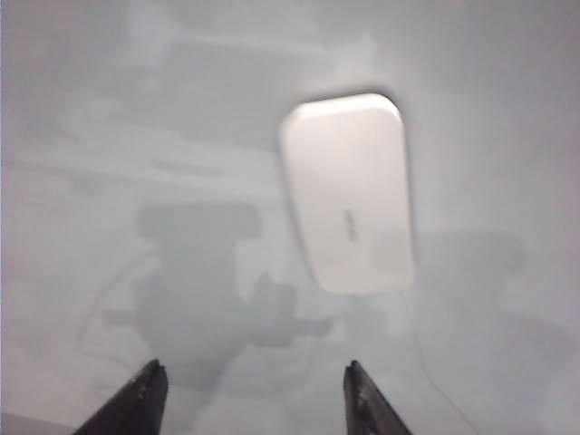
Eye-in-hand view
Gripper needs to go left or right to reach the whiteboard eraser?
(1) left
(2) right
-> 2
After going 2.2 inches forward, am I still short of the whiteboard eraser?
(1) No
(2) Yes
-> 2
